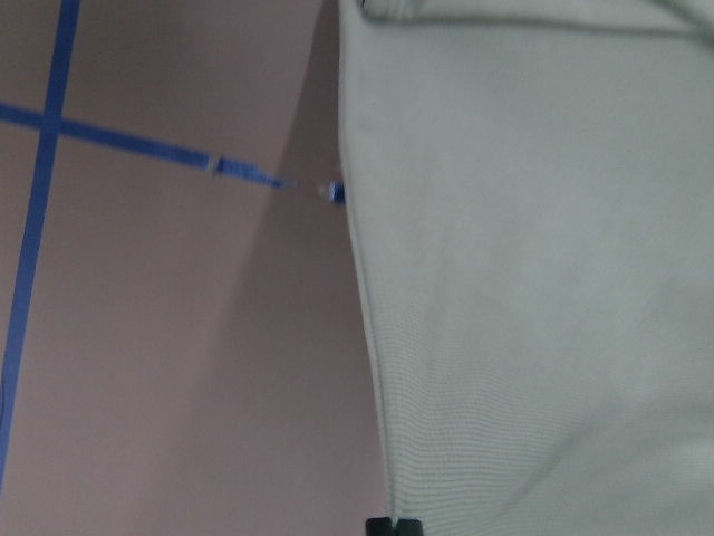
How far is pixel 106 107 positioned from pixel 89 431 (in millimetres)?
202

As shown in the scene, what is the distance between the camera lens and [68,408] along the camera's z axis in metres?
0.328

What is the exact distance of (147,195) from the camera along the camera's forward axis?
1.024 ft

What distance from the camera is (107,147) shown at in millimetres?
304

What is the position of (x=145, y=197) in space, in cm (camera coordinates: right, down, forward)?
(-12.7, -4.4, 31.2)

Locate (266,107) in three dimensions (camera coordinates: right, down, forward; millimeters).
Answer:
(-55, -99, 313)

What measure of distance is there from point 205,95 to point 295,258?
4.36 inches

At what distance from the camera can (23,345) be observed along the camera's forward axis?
310 mm

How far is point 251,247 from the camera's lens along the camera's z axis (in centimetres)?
32.5

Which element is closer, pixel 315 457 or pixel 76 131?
pixel 76 131

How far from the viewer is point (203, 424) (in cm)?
34.2

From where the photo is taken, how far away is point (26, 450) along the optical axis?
32.9cm

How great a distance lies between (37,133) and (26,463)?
207 millimetres

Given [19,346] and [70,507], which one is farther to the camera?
[70,507]

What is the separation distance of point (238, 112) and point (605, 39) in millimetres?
229

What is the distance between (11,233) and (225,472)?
0.200 meters

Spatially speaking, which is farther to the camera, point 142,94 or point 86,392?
point 86,392

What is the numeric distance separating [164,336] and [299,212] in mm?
116

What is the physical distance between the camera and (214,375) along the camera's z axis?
1.106 ft

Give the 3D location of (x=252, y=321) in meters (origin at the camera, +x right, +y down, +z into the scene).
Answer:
(-0.068, 0.032, 0.334)

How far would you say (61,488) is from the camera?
33.6 centimetres
